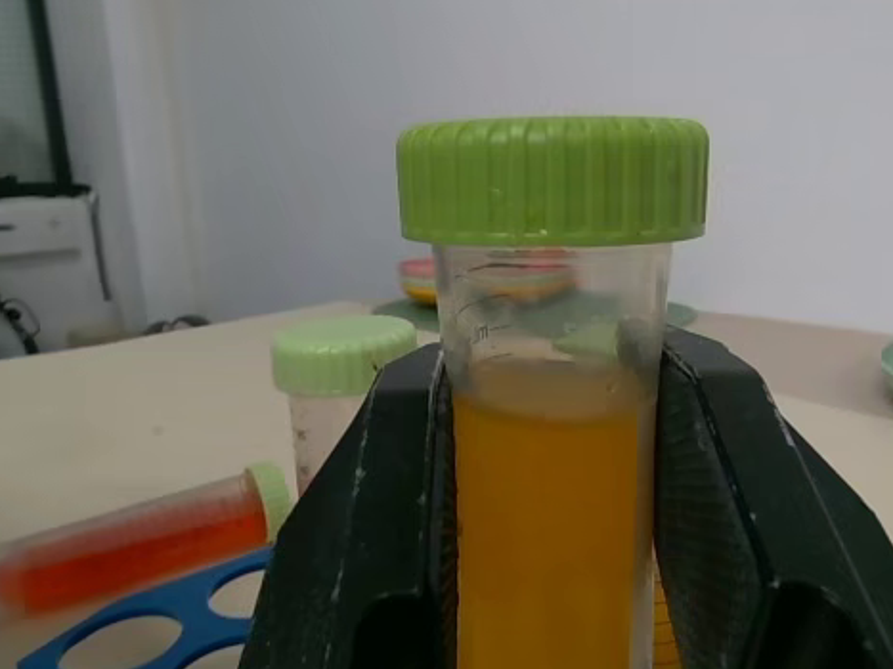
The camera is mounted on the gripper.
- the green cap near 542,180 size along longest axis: 3.1 cm
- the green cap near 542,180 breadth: 1.2 cm
